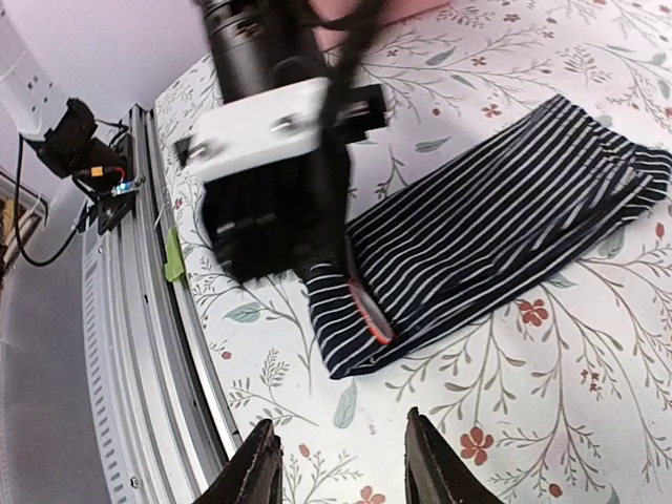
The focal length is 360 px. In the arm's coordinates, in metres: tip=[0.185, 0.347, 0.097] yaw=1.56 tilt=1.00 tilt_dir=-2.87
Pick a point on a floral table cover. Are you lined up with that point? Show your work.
Floral table cover: at (549, 394)
Going straight down, the gripper lands at: (413, 428)
Offset right in the picture ≈ 0.071 m
Offset up in the picture ≈ 0.007 m
Picture right, in the arm's axes = (cos(yaw), sin(yaw)) = (cos(1.56), sin(1.56)) = (0.011, 1.000)
Picture up, in the arm's axes = (-sin(yaw), cos(yaw)) = (-1.000, 0.011)
Move = offset right * picture right + offset up * picture up = 0.071 * (0.011, 1.000) + 0.007 * (-1.000, 0.011) = (-0.006, 0.071) m
Goal = tip + move = (0.185, 0.347) + (-0.006, 0.071) = (0.179, 0.418) m
Distance to move = sqrt((-0.006)^2 + 0.071^2) = 0.071 m
Lined up (within 0.02 m)? 0.071 >= 0.02, so no
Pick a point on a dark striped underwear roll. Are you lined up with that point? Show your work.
Dark striped underwear roll: at (473, 235)
Going straight down, the gripper lands at: (413, 428)
Offset right in the picture ≈ 0.046 m
Offset up in the picture ≈ 0.097 m
Picture right, in the arm's axes = (cos(yaw), sin(yaw)) = (cos(1.56), sin(1.56)) = (0.011, 1.000)
Picture up, in the arm's axes = (-sin(yaw), cos(yaw)) = (-1.000, 0.011)
Move = offset right * picture right + offset up * picture up = 0.046 * (0.011, 1.000) + 0.097 * (-1.000, 0.011) = (-0.096, 0.047) m
Goal = tip + move = (0.185, 0.347) + (-0.096, 0.047) = (0.089, 0.394) m
Distance to move = sqrt((-0.096)^2 + 0.047^2) = 0.107 m
Lined up (within 0.02 m)? 0.107 >= 0.02, so no
